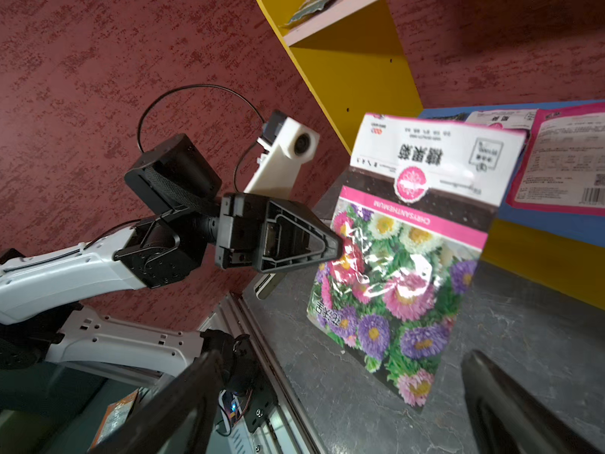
How far is it from the fingertips to the flowered seed bag @ [430, 171]?
a: 13 cm
b: 8 cm
a

